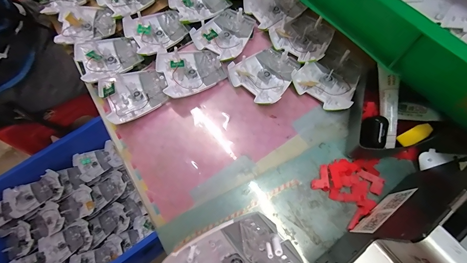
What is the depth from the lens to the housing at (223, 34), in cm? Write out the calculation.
Edges: (198, 49), (253, 19)
Actual size parallel to the image plane ≈ 11.7 cm
Size in pixels = √((253 - 198)² + (49 - 19)²) = 63 px
Focal length ≈ 240 px
Depth = focal length × actual size / size in pixels = 240 × 11.7 / 63 = 44.6 cm
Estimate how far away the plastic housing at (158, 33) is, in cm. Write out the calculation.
Edges: (125, 37), (187, 28)
Actual size parallel to the image plane ≈ 11.7 cm
Size in pixels = √((187 - 125)² + (37 - 28)²) = 63 px
Depth = focal length × actual size / size in pixels = 240 × 11.7 / 63 = 44.6 cm
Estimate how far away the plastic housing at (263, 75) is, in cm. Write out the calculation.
Edges: (232, 61), (280, 98)
Actual size parallel to the image plane ≈ 10.3 cm
Size in pixels = √((280 - 232)² + (98 - 61)²) = 61 px
Depth = focal length × actual size / size in pixels = 240 × 10.3 / 61 = 40.5 cm
